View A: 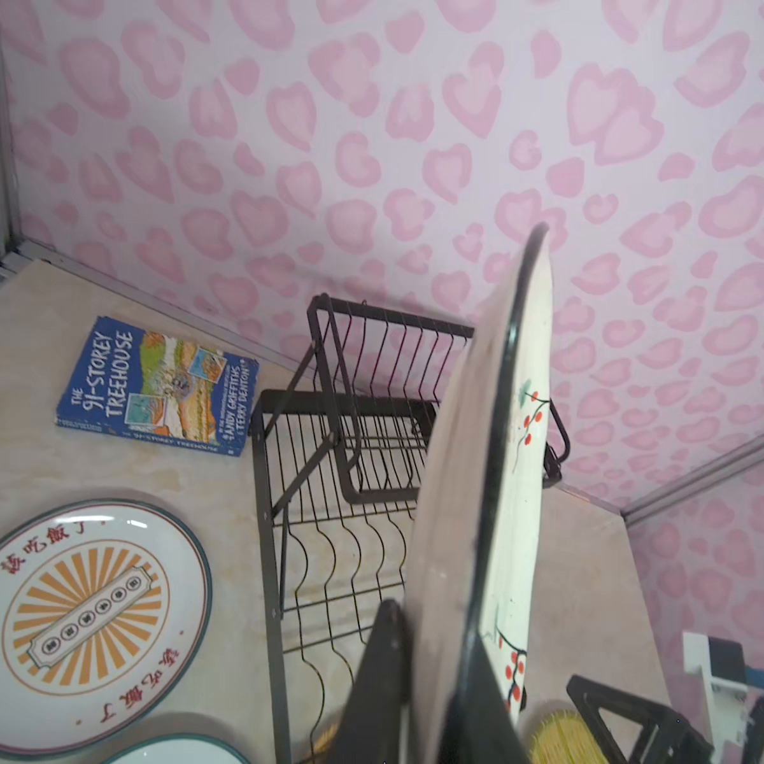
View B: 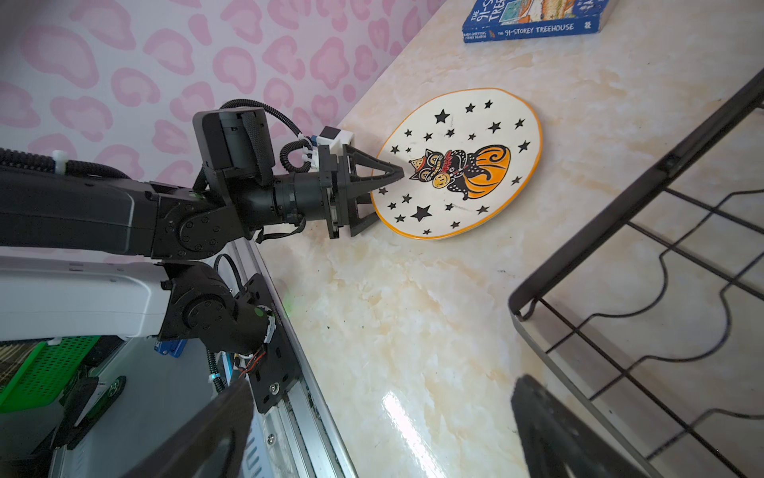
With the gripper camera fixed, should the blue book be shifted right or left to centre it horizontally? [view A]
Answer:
Right.
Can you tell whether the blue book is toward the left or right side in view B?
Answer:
Right.
